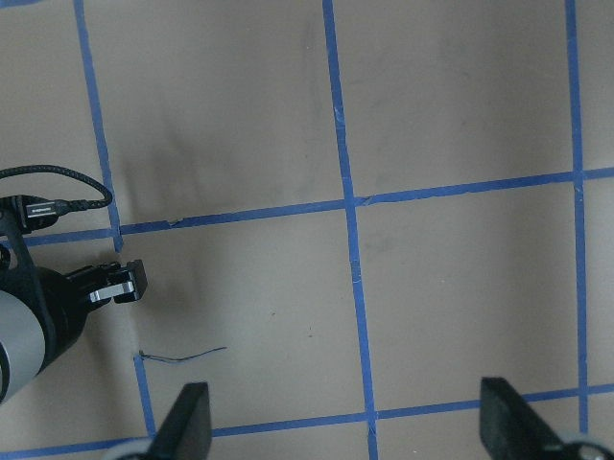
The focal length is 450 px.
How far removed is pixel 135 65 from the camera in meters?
0.45

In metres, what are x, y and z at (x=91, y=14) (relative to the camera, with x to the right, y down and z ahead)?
(-0.214, -0.212, 0.437)

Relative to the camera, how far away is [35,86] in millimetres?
447

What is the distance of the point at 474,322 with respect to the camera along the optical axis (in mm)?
485

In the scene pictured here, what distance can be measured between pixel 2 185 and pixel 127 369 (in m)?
0.23

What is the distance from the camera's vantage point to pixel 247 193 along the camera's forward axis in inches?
18.26

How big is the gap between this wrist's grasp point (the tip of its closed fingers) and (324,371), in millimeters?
347

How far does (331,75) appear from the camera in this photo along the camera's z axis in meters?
0.45

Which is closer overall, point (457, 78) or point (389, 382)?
point (457, 78)

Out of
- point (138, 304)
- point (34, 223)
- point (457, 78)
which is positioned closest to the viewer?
point (34, 223)

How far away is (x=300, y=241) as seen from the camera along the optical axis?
471 millimetres

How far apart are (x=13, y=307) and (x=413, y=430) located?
416 mm

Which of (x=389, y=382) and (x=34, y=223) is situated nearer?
(x=34, y=223)

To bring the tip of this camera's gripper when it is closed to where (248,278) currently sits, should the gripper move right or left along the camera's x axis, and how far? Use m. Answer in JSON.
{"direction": "left", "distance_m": 0.076}

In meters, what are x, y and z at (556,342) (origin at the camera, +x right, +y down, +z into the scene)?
(0.272, 0.124, 0.489)

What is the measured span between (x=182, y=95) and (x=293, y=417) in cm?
36.7

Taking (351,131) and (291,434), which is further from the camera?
(291,434)

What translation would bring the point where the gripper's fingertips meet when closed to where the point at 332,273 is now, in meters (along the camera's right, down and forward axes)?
(0.013, -0.011, 0.317)

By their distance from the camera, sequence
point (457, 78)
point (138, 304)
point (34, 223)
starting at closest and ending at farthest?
point (34, 223), point (457, 78), point (138, 304)

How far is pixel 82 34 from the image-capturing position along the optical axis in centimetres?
44.0

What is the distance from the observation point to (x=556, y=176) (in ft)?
1.52

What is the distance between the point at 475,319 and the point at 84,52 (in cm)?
49.0

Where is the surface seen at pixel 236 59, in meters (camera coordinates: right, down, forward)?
(-0.072, -0.170, 0.444)

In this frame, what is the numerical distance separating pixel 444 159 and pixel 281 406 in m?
0.32

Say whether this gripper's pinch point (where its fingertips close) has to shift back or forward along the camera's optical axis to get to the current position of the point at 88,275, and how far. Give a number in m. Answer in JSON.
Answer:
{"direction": "forward", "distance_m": 0.234}

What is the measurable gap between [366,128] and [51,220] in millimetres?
296

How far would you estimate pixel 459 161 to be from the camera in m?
0.46
